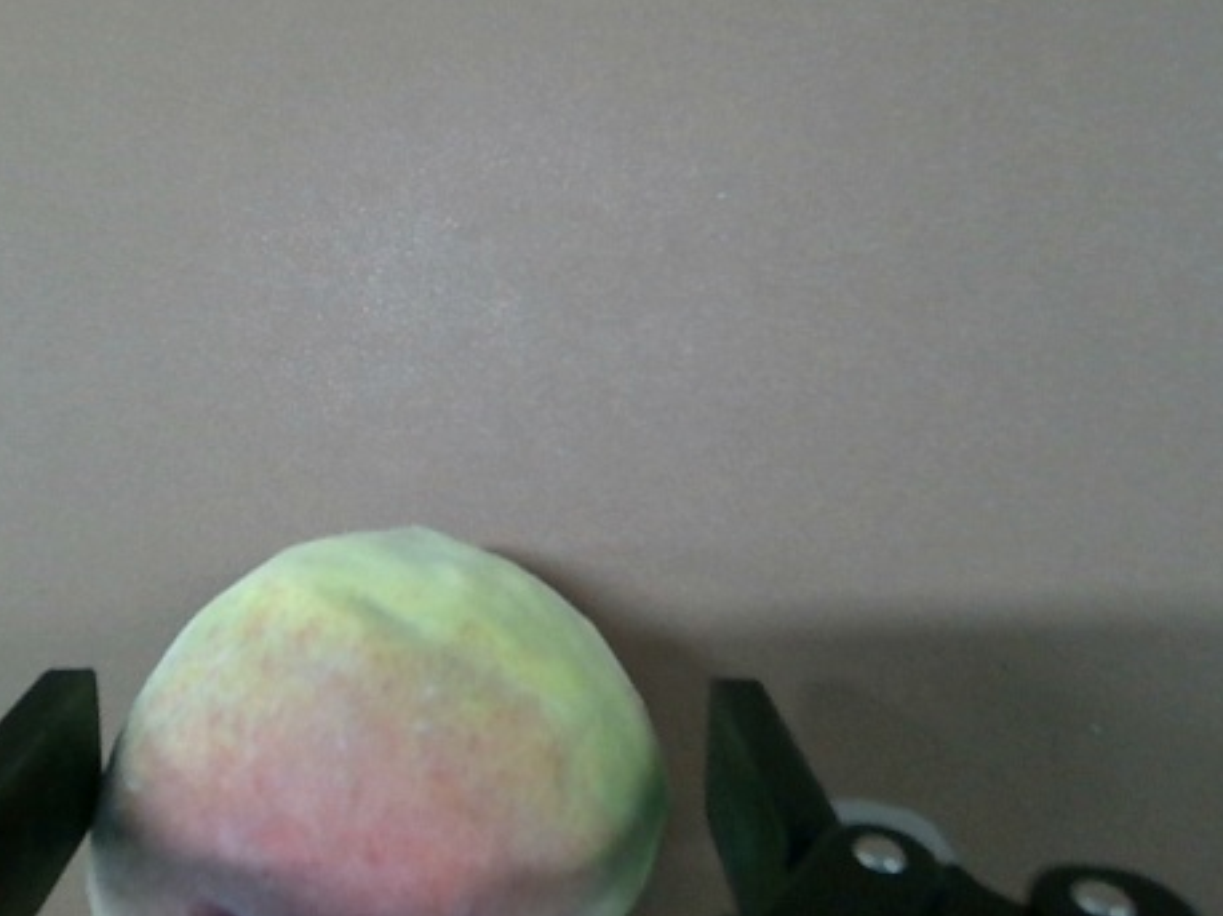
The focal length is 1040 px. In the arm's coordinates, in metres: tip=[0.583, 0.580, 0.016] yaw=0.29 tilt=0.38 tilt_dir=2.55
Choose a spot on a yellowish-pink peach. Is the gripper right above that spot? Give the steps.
Yellowish-pink peach: at (383, 746)
Where the gripper would land: (414, 698)
Error right in the image ~ 0.009 m (as if seen from straight overhead; perspective puts the point's pixel left of the landing spot)
Error up in the image ~ 0.003 m
Image right, in the arm's axes = (cos(yaw), sin(yaw)) = (cos(0.29), sin(0.29)) = (0.958, 0.286)
Image up, in the arm's axes = (-sin(yaw), cos(yaw)) = (-0.286, 0.958)
Move = error right * image right + error up * image up = 0.009 * (0.958, 0.286) + 0.003 * (-0.286, 0.958) = (0.008, 0.005) m
New position = tip + move = (0.583, 0.580) + (0.008, 0.005) = (0.591, 0.585) m
Length of the move = sqrt(0.008**2 + 0.005**2) = 0.009 m
Lined up (within 0.02 m)? 0.009 < 0.02, so yes
